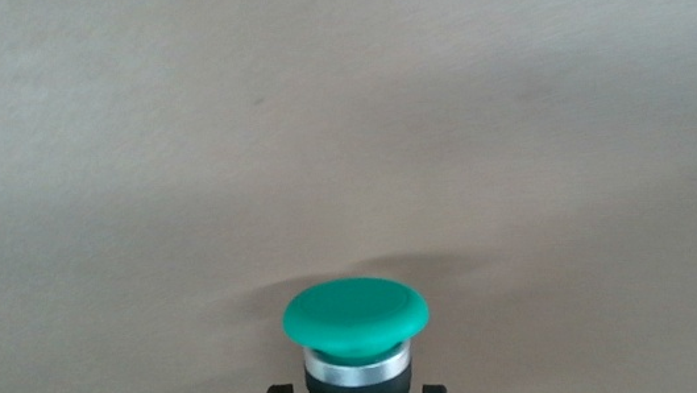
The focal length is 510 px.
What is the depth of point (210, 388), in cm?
17.7
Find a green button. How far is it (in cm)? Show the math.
Position in the image: (352, 319)
Endpoints: (283, 318), (427, 318)
Apparent size = 427 - 283 = 144 px
True size ≈ 3.7 cm
Depth = focal length · true size / apparent size = 510 · 3.7 / 144 = 13.1 cm
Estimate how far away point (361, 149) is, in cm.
16.5
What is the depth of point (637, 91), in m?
0.171
